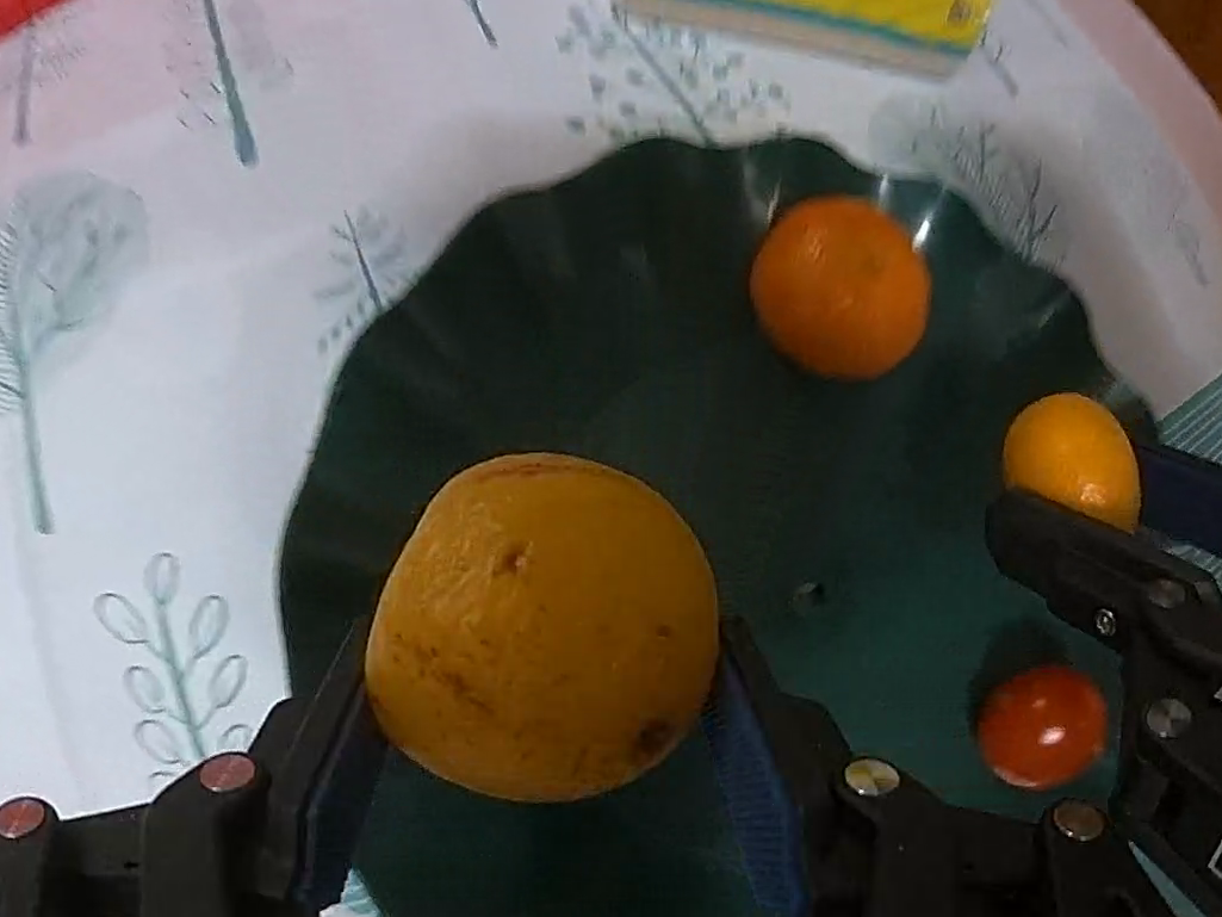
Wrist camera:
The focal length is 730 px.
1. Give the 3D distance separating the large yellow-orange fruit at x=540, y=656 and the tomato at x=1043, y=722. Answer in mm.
132 millimeters
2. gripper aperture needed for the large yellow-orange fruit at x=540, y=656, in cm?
4.8 centimeters
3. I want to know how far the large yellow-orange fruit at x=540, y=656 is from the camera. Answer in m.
0.089 meters
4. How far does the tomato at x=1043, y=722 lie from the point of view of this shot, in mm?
134 millimeters
